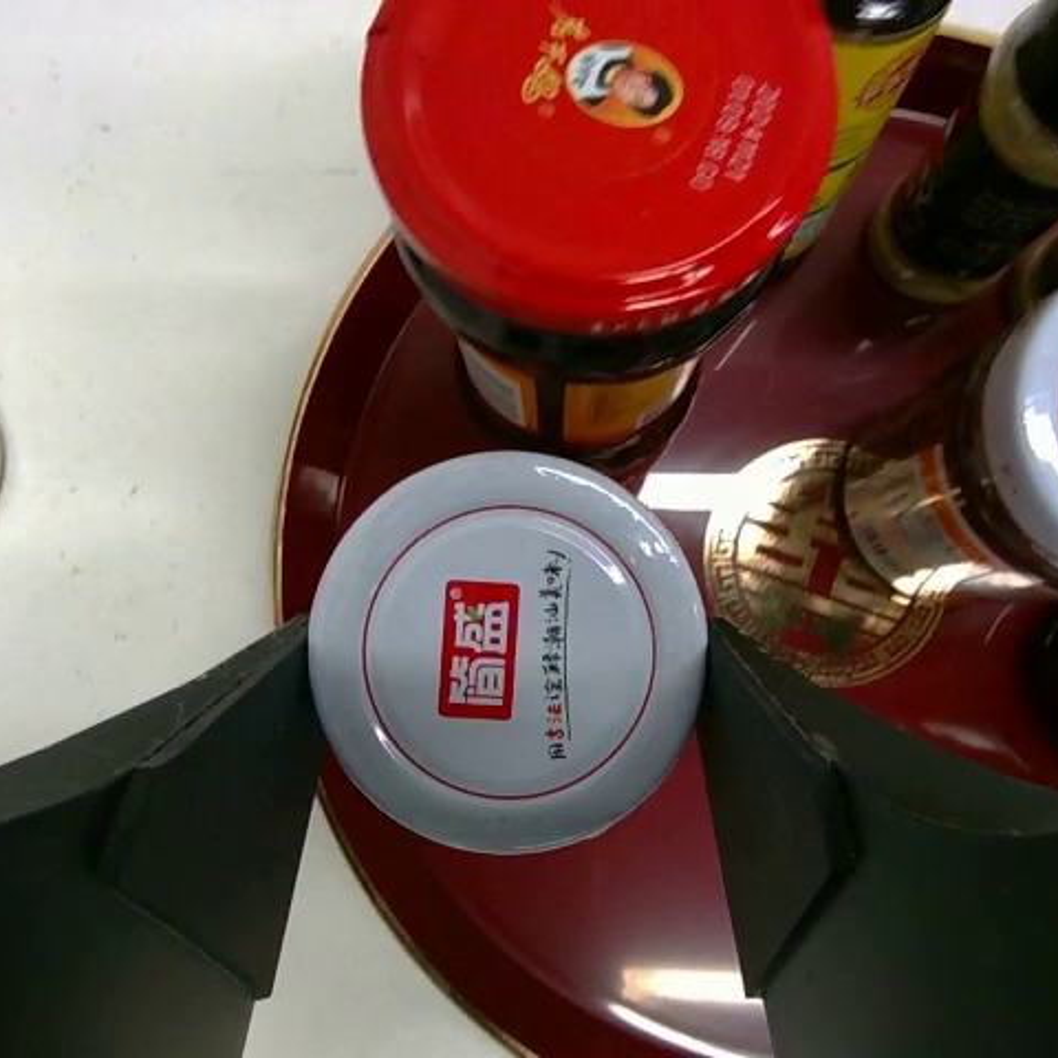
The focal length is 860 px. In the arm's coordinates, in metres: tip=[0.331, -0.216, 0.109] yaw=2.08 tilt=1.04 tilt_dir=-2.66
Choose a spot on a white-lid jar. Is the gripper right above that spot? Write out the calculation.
White-lid jar: pixel (508, 640)
Where the gripper would land: (512, 636)
Offset right in the picture: about 0.000 m
Offset up in the picture: about -0.002 m
Picture right, in the arm's axes = (cos(yaw), sin(yaw)) = (cos(2.08), sin(2.08)) = (-0.487, 0.873)
Picture up, in the arm's axes = (-sin(yaw), cos(yaw)) = (-0.873, -0.487)
Move = offset right * picture right + offset up * picture up = 0.000 * (-0.487, 0.873) + (-0.002) * (-0.873, -0.487) = (0.002, 0.001) m
New position = tip + move = (0.331, -0.216) + (0.002, 0.001) = (0.333, -0.215) m
Distance to move = sqrt(0.002^2 + 0.001^2) = 0.002 m
Lined up (within 0.02 m)? 0.002 < 0.02, so yes
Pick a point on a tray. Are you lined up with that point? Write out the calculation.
Tray: pixel (578, 970)
Where the gripper would land: (512, 636)
Offset right in the picture: about 0.018 m
Offset up in the picture: about -0.087 m
Picture right, in the arm's axes = (cos(yaw), sin(yaw)) = (cos(2.08), sin(2.08)) = (-0.487, 0.873)
Picture up, in the arm's axes = (-sin(yaw), cos(yaw)) = (-0.873, -0.487)
Move = offset right * picture right + offset up * picture up = 0.018 * (-0.487, 0.873) + (-0.087) * (-0.873, -0.487) = (0.067, 0.058) m
New position = tip + move = (0.331, -0.216) + (0.067, 0.058) = (0.398, -0.158) m
Distance to move = sqrt(0.067^2 + 0.058^2) = 0.089 m
Lined up (within 0.02 m)? 0.089 >= 0.02, so no
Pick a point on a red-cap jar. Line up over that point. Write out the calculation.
Red-cap jar: pixel (600, 155)
Where the gripper would land: (512, 636)
Offset right in the picture: about 0.013 m
Offset up in the picture: about 0.062 m
Picture right, in the arm's axes = (cos(yaw), sin(yaw)) = (cos(2.08), sin(2.08)) = (-0.487, 0.873)
Picture up, in the arm's axes = (-sin(yaw), cos(yaw)) = (-0.873, -0.487)
Move = offset right * picture right + offset up * picture up = 0.013 * (-0.487, 0.873) + 0.062 * (-0.873, -0.487) = (-0.060, -0.019) m
New position = tip + move = (0.331, -0.216) + (-0.060, -0.019) = (0.271, -0.235) m
Distance to move = sqrt((-0.060)^2 + (-0.019)^2) = 0.063 m
Lined up already (within 0.02 m)? 0.063 >= 0.02, so no
